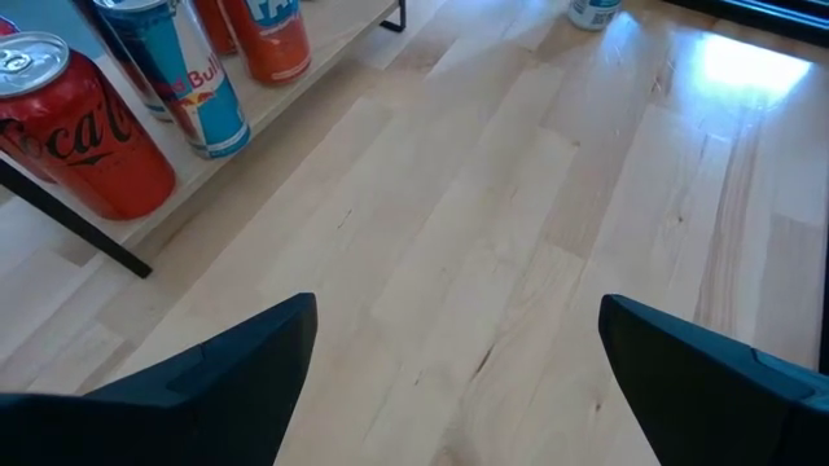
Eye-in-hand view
[request] To reach the red can located at <220, 31> starting at the silver lid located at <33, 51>, which would be the wrong way to move in the image, right or left?
[reply] left
[request] If the red can located at <220, 31> were nudged slightly to the left from the camera's view, would the red can located at <220, 31> and the silver lid end up closer together or further apart?
[reply] closer together
[request] If a cord tied at the lens exactly reached the red can located at <220, 31>, would it be too short for the blue can located at <157, 25>?
[reply] no
